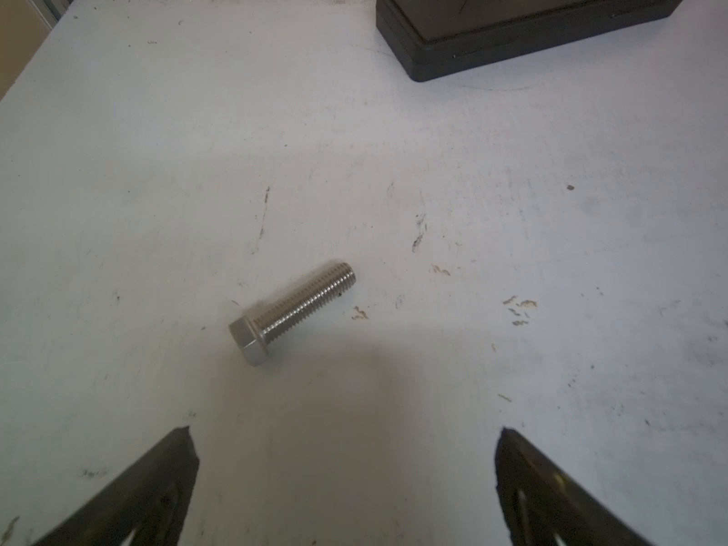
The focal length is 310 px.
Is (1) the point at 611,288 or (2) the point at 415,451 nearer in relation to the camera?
(2) the point at 415,451

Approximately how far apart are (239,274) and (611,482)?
19.6 centimetres

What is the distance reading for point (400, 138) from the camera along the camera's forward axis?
216 mm

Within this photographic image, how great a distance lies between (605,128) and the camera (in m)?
0.223

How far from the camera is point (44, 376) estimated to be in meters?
0.143

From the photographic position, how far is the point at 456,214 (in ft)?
0.620

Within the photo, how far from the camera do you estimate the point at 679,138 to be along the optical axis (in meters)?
0.220

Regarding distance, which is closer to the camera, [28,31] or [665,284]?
[665,284]

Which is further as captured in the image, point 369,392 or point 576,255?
point 576,255

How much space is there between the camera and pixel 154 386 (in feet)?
0.470

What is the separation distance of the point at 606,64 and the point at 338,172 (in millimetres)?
233

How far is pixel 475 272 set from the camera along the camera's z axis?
173 millimetres

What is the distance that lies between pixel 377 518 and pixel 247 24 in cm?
36.7

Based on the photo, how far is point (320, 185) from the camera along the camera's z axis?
19.7 centimetres

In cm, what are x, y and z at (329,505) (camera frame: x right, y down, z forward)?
(-1.5, 9.1, 12.6)

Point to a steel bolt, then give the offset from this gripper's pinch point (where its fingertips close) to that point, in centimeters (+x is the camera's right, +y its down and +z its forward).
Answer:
(291, 314), offset (-2.9, -3.2, 5.0)

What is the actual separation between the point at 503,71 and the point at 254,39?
0.215 metres

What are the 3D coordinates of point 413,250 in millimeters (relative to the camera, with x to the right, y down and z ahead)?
(28, -12, 178)
